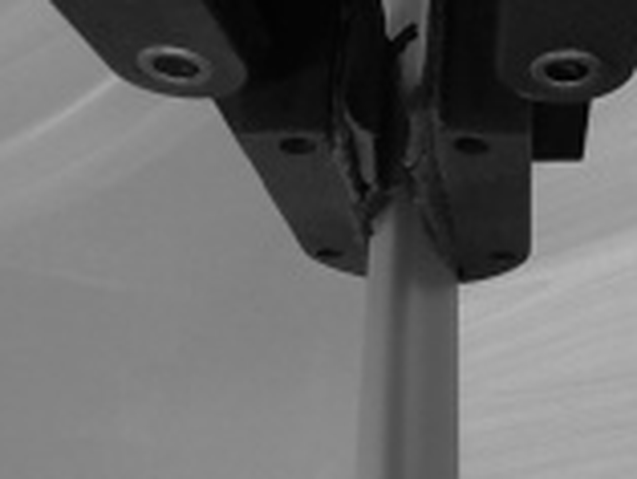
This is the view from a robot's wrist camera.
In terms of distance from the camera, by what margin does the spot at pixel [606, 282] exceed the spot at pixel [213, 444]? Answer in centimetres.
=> The spot at pixel [606, 282] sits deeper in the scene than the spot at pixel [213, 444], by 19.1 cm.
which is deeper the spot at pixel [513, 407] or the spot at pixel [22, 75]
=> Ranking the spot at pixel [513, 407] and the spot at pixel [22, 75] by depth, the farther comes out as the spot at pixel [513, 407].
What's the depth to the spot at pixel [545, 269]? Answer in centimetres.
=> The camera sees the spot at pixel [545, 269] at a depth of 36.7 cm.
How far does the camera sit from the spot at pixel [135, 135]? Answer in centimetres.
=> Seen from the camera, the spot at pixel [135, 135] lies at a depth of 21.4 cm.
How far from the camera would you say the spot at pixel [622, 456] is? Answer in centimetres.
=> In this image, the depth of the spot at pixel [622, 456] is roughly 42.2 cm.
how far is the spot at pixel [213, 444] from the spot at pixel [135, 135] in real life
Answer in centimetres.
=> The straight-line distance between the spot at pixel [135, 135] and the spot at pixel [213, 444] is 7.9 cm.
